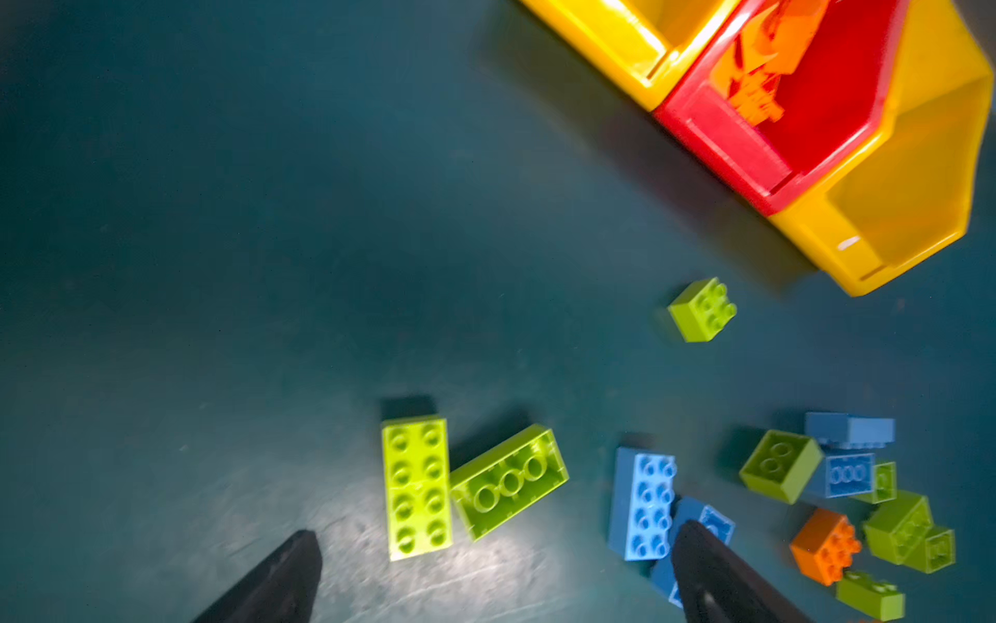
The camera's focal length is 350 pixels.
<question>A rangefinder aimed at the lime green lego at (516, 472) accidentally measured the small green brick at (876, 598) instead. Is the resulting reading for the lime green lego at (516, 472) too low or too high?</question>
<answer>Too high.</answer>
<question>Cutting the photo along a vertical line between the lime green lego at (516, 472) and the small green brick at (876, 598), which half, left or right, would the lime green lego at (516, 472) end up in?</question>
<answer>Left.</answer>
<question>If the small green lego at (786, 457) is the target, is a rightward correction in the camera view the wrong move?</question>
<answer>No.</answer>
<question>Asked which side of the lime green lego at (516, 472) the small green lego at (786, 457) is on, which answer would be a lie, right or left?</question>
<answer>Left.</answer>
<question>In image coordinates where y increases downward, which object has the smaller y value: the small green brick at (876, 598) or the lime green lego at (516, 472)?</question>
<answer>The lime green lego.</answer>
